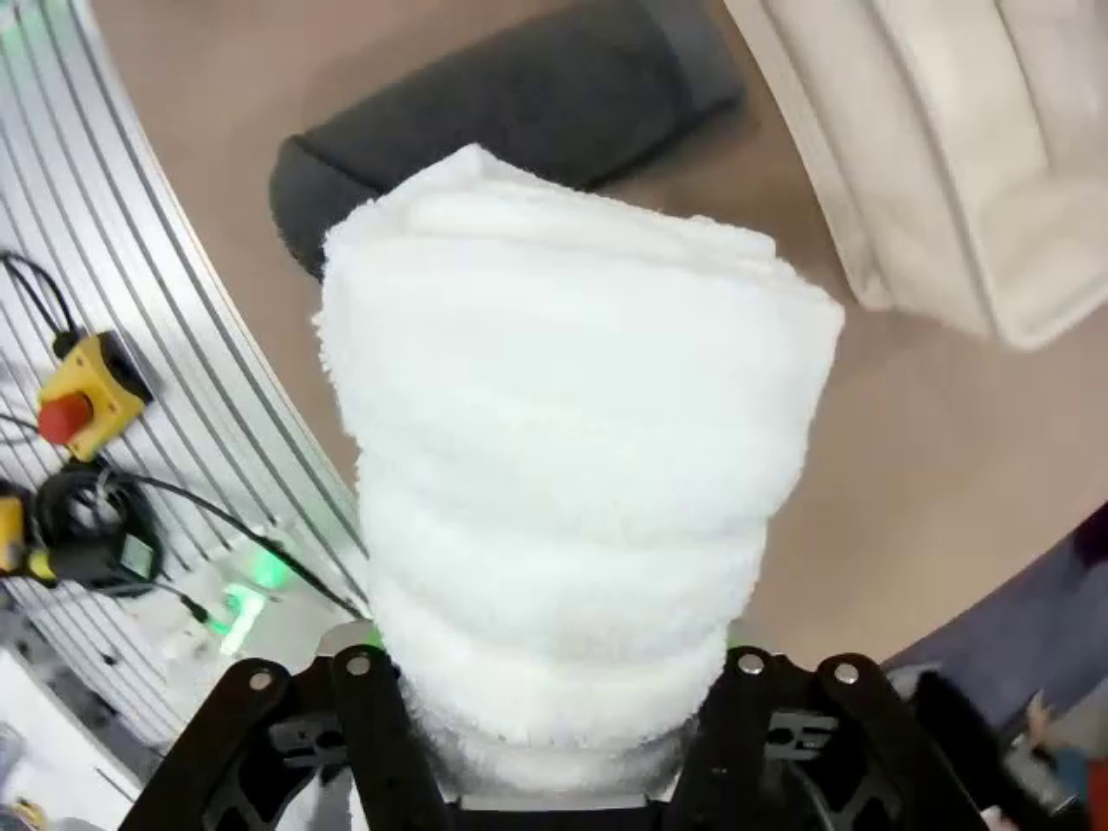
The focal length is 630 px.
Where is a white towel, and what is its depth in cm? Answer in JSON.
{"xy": [556, 450], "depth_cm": 7.4}
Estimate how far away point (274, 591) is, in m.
0.515
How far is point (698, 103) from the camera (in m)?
0.232
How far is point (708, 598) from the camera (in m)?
0.088
